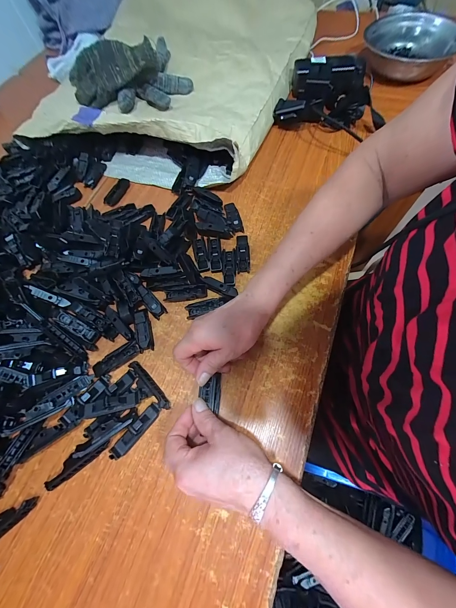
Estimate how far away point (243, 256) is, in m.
0.411
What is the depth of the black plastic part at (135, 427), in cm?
31.8
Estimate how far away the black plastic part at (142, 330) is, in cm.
37.5
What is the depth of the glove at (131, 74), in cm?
50.5
